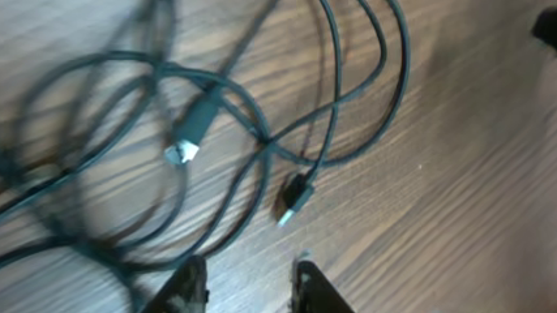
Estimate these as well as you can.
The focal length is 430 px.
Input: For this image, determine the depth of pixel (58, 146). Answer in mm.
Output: roughly 192 millimetres
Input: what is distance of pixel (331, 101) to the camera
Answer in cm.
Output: roughly 26 centimetres
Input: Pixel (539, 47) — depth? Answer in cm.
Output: roughly 34 centimetres
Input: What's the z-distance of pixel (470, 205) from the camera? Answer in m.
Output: roughly 0.33 metres
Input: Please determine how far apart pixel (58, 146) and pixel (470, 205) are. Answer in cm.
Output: roughly 29 centimetres
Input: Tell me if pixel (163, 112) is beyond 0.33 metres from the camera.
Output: no
